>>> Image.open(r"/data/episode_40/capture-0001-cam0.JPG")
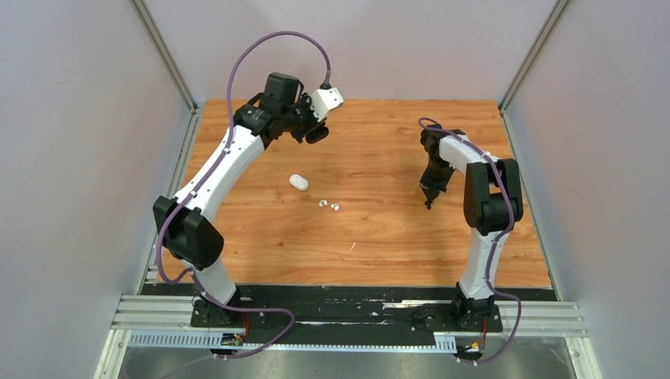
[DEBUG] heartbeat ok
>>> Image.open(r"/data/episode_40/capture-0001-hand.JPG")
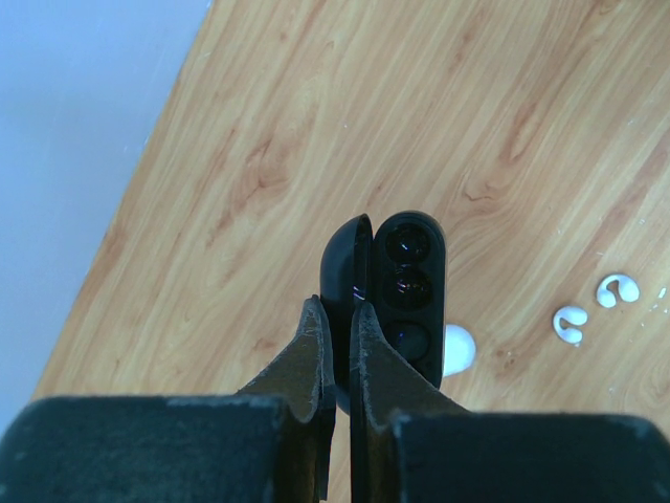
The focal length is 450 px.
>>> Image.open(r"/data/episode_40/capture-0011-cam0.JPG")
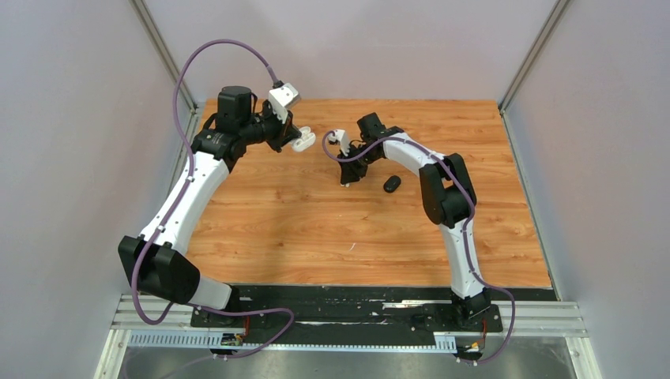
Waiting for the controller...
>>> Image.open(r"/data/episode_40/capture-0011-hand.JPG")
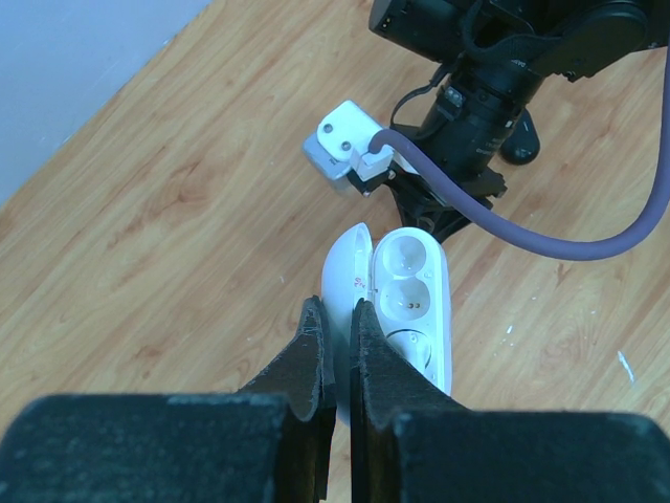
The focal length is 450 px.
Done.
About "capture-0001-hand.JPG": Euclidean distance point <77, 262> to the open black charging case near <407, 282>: 49cm
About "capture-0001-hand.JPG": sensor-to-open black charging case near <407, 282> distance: 15cm
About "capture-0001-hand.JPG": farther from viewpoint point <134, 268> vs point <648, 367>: point <134, 268>
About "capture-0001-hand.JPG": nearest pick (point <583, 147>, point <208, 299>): point <583, 147>
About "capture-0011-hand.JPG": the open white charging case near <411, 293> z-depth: 15cm
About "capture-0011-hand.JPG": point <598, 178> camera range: 44cm
